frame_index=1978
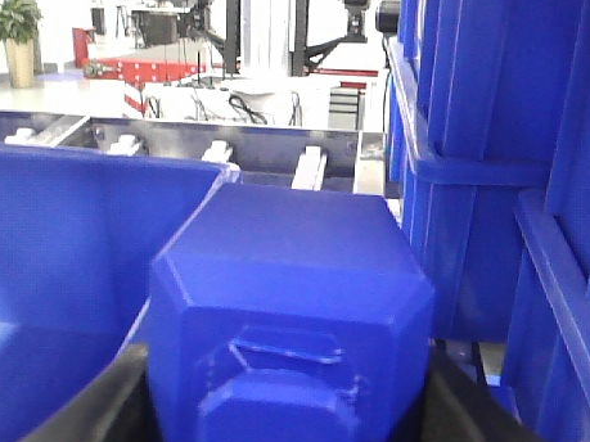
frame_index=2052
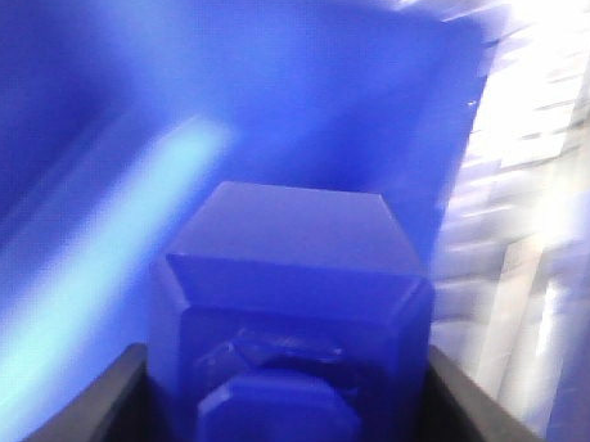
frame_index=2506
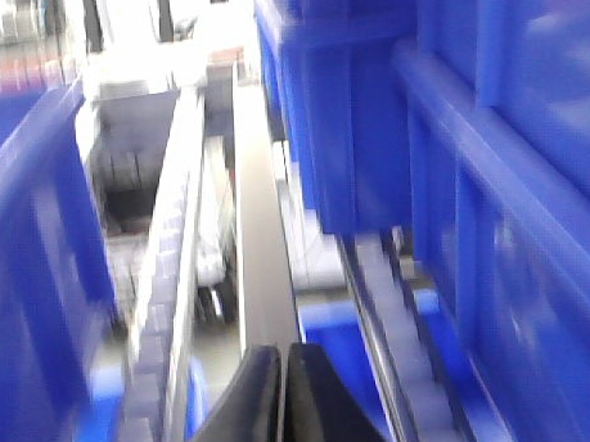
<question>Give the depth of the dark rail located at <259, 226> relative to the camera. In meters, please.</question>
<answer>0.507</answer>
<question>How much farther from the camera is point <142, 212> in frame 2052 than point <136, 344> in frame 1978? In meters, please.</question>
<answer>0.358</answer>
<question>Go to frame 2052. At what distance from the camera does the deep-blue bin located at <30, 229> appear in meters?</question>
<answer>0.464</answer>
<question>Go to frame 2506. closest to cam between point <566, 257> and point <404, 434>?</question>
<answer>point <566, 257></answer>
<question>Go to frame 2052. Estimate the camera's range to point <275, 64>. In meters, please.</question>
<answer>0.446</answer>
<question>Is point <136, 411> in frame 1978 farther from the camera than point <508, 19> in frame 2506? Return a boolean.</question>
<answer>False</answer>
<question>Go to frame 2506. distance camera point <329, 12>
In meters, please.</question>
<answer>0.421</answer>
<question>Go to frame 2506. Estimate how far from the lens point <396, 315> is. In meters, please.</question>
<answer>0.431</answer>
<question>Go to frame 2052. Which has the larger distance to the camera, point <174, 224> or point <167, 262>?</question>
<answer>point <174, 224></answer>
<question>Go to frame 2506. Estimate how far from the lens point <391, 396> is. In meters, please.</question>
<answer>0.380</answer>
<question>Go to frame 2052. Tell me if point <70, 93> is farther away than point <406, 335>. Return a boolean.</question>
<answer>True</answer>
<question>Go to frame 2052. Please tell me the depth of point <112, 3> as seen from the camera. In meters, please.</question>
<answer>0.466</answer>
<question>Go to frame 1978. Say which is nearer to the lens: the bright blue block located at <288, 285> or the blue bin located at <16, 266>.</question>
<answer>bright blue block</answer>
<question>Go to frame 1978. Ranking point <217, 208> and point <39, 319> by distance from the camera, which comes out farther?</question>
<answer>point <39, 319></answer>
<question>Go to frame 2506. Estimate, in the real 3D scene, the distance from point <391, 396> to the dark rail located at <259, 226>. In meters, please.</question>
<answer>0.184</answer>
